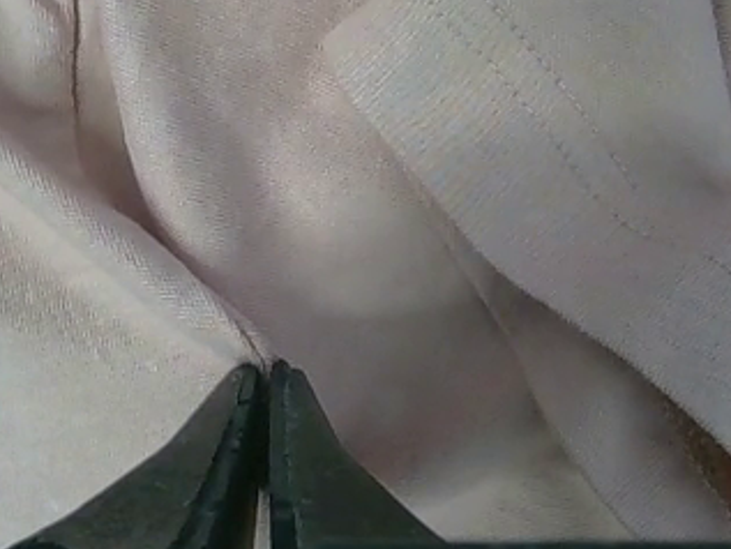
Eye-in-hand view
The distance between the lens and the surface at (305, 444) is 107 millimetres.
Along the camera's viewing axis, the surface at (520, 284) is 142 millimetres out.
The straight-line distance between the surface at (204, 171) and the surface at (74, 70) is 29 millimetres.
The surface at (74, 70) is at a depth of 149 millimetres.
The camera is separated from the surface at (501, 146) by 138 millimetres.
The camera is separated from the surface at (204, 171) by 146 millimetres.
The surface at (86, 211) appears at a camera distance of 150 millimetres.
Seen from the camera, the surface at (570, 434) lies at a depth of 147 millimetres.
